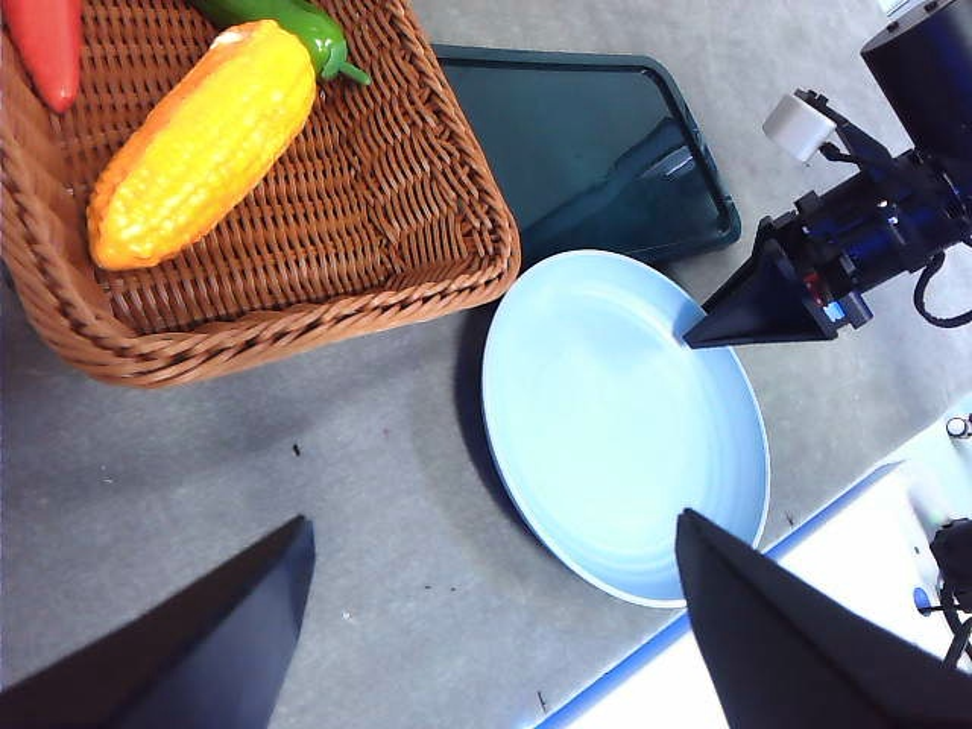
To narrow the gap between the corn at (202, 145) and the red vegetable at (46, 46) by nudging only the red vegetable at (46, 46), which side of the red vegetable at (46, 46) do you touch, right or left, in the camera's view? left
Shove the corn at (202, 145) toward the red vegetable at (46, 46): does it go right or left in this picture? left
